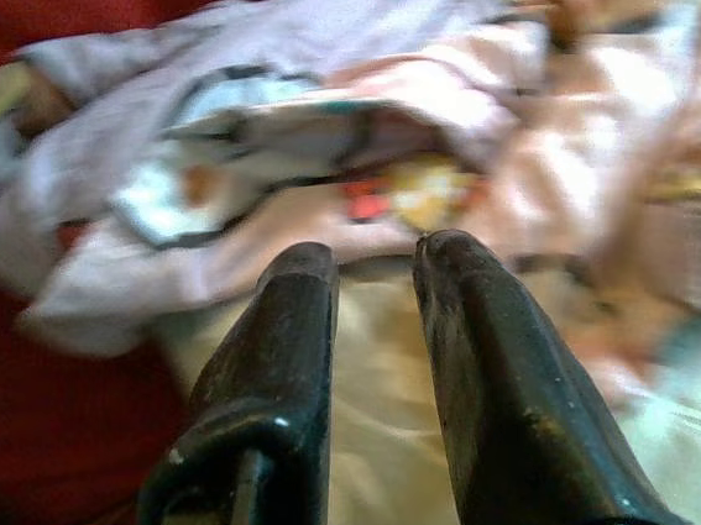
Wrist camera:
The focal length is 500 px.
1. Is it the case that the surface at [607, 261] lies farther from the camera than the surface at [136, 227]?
No.
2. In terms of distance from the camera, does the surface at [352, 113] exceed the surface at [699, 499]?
Yes.
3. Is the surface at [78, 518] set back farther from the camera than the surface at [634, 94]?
Yes.
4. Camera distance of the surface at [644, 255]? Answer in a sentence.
The camera is 0.246m from the surface at [644, 255].
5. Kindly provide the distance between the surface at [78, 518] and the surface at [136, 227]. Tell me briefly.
Around 0.700m.
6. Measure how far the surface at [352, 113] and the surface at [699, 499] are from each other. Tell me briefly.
About 0.264m, straight-line.
